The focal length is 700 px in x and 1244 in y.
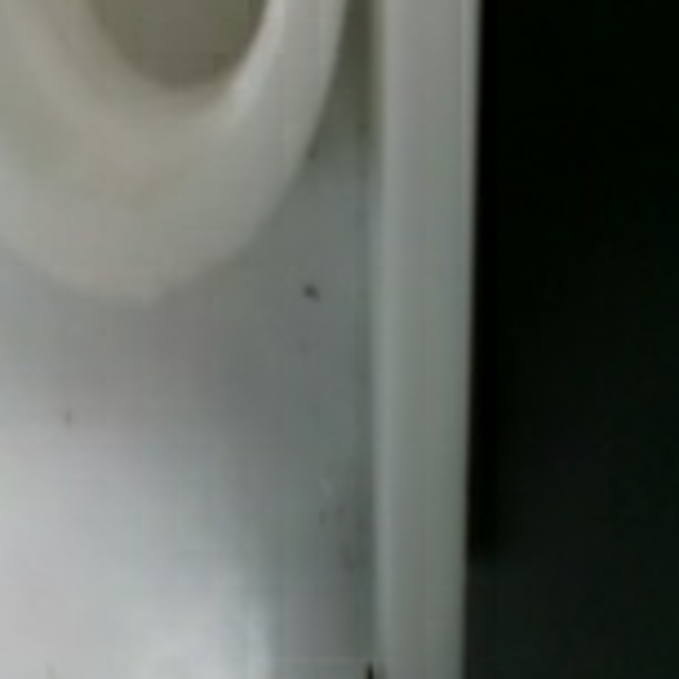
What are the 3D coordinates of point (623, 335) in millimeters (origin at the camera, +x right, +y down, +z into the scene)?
(47, 0, 115)

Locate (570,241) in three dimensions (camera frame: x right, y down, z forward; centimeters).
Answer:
(3.7, -0.9, 11.2)

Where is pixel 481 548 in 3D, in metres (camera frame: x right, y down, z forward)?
(0.025, 0.021, 0.121)

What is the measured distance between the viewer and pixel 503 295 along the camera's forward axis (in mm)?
113

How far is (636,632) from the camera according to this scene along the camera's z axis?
0.125 m

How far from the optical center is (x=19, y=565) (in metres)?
0.090

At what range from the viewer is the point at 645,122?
4.29 inches

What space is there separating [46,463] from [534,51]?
0.076 metres

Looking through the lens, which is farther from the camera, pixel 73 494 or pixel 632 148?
pixel 632 148

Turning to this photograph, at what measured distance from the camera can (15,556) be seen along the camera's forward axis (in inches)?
3.53

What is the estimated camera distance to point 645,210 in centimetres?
11.1

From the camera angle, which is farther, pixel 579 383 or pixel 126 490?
pixel 579 383

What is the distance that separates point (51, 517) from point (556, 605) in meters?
0.084

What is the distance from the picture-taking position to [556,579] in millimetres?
122

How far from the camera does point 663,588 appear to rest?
0.124 m

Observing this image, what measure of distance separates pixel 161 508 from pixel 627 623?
0.084m

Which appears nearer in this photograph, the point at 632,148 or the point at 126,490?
the point at 126,490

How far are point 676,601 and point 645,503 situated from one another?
13 millimetres

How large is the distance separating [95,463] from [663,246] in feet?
0.289

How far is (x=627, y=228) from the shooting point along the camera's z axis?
0.112 meters

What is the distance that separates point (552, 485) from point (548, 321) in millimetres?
17
